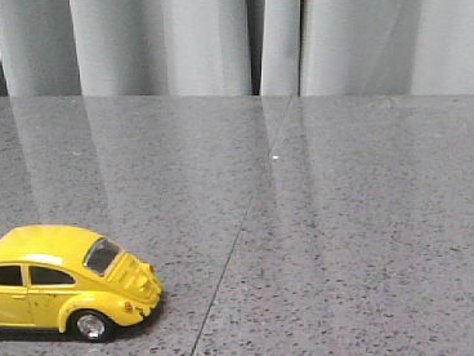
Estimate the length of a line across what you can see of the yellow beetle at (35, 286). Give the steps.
Actual size ≈ 4.8 cm
Opposite edges: (35, 326), (37, 225)
Size in the image = √((37 − 35)² + (326 − 225)²) = 101 px
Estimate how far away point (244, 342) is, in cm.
27.5
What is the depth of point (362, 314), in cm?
29.2
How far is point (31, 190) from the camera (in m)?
0.45
